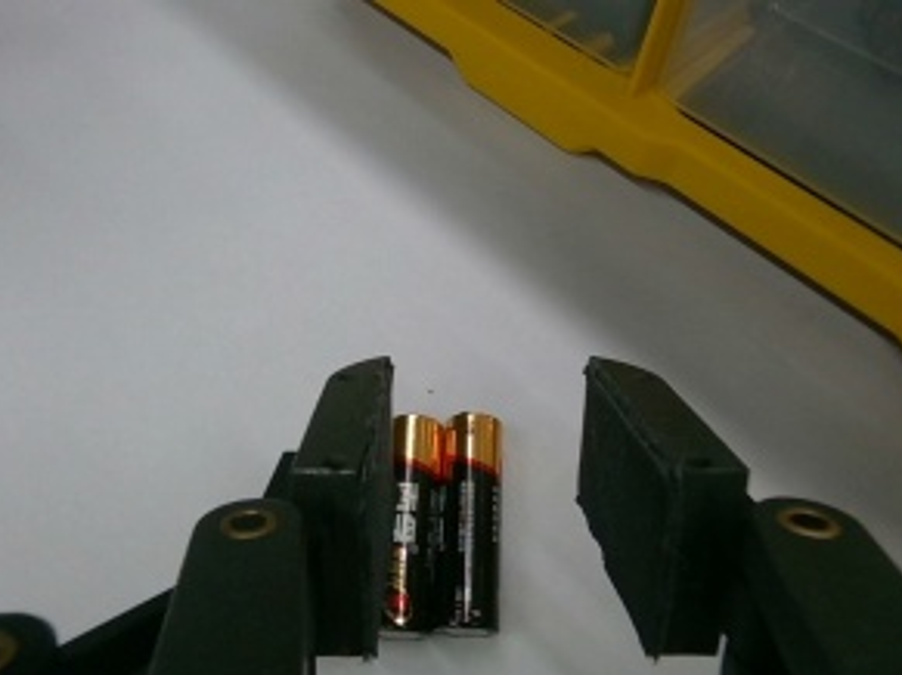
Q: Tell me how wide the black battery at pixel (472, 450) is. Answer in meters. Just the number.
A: 0.013
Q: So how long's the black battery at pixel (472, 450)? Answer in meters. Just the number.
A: 0.049
